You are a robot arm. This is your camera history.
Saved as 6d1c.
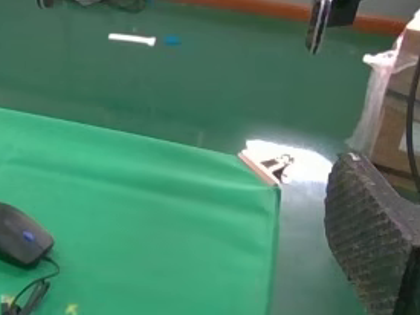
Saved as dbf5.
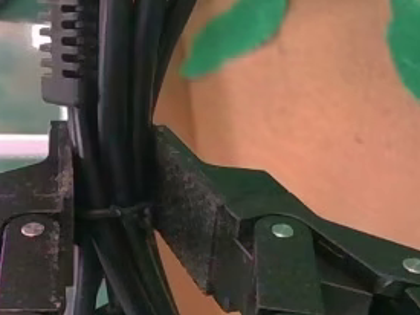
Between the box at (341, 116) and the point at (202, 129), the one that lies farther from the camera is the point at (202, 129).
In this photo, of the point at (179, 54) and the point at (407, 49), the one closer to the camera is the point at (407, 49).
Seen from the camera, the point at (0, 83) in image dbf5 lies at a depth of 2.25 m.
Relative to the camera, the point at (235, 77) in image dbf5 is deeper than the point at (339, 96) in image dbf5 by 0.05 m.
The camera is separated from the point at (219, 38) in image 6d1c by 3.41 m.
